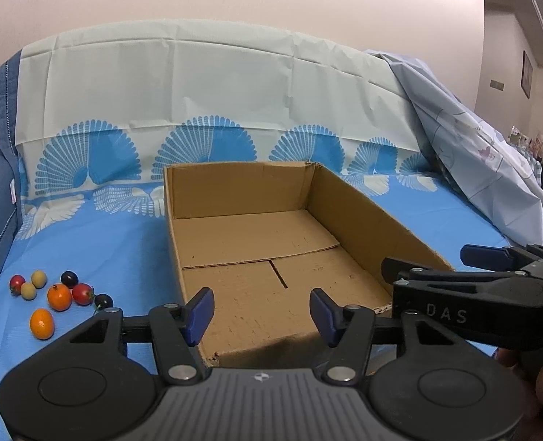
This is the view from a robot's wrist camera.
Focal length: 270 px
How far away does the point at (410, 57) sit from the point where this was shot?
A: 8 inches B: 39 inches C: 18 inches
B: 39 inches
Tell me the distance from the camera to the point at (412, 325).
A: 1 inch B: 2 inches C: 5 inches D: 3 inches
D: 3 inches
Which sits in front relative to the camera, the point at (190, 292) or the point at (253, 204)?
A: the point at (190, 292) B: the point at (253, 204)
A: the point at (190, 292)
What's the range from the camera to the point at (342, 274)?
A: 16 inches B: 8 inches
A: 16 inches
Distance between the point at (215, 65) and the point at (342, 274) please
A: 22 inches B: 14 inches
A: 22 inches
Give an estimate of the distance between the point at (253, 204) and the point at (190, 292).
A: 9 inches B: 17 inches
A: 9 inches
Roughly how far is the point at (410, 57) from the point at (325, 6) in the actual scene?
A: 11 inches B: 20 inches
B: 20 inches
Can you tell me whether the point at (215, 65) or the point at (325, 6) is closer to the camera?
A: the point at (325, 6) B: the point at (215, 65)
B: the point at (215, 65)
